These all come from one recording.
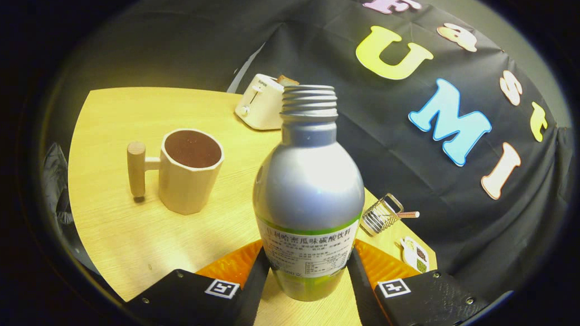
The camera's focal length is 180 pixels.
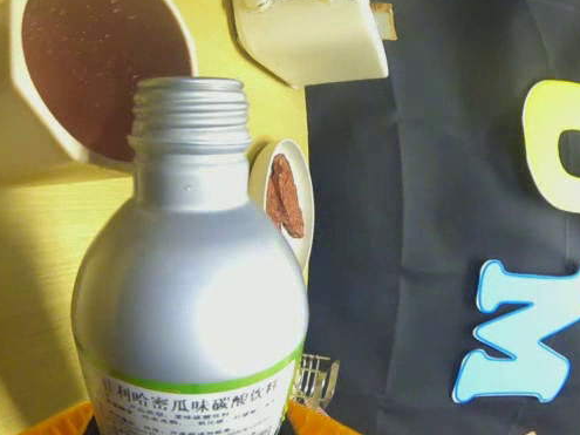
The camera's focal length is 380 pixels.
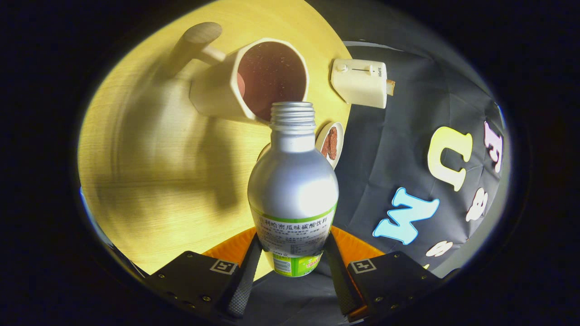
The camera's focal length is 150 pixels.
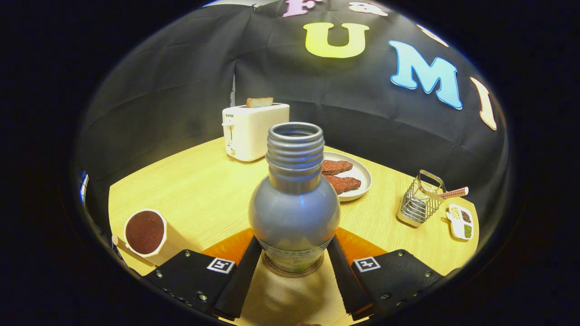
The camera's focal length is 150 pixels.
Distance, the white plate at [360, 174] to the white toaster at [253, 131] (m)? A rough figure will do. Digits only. 0.31
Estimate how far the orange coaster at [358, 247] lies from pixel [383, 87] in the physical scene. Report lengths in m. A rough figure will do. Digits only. 0.56
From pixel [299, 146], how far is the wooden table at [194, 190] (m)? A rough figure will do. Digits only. 0.33
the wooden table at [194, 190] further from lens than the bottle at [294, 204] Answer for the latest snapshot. Yes
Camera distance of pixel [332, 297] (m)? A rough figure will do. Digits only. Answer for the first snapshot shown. 0.18
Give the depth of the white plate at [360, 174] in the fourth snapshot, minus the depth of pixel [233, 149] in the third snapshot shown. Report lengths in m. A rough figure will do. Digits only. 0.15
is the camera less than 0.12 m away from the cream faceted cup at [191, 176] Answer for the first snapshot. No
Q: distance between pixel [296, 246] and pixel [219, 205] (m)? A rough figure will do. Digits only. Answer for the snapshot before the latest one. 0.16
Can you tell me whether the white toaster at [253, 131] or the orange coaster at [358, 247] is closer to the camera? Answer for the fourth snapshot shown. orange coaster
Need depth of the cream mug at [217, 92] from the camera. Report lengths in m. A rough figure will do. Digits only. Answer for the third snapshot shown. 0.08
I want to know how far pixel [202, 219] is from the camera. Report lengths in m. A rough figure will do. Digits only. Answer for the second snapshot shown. 0.08
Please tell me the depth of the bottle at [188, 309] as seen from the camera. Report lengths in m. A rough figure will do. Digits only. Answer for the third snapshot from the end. 0.07
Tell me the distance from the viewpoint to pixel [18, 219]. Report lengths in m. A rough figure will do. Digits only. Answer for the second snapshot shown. 0.15
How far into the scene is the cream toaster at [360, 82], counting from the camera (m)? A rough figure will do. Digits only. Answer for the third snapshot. 0.31
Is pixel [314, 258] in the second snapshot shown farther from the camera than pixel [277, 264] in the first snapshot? Yes
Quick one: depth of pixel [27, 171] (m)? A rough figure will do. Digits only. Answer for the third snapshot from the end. 0.10
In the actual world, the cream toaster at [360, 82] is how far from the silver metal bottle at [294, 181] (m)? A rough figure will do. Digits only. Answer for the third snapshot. 0.41
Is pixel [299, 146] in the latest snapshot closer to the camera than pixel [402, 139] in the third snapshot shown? Yes
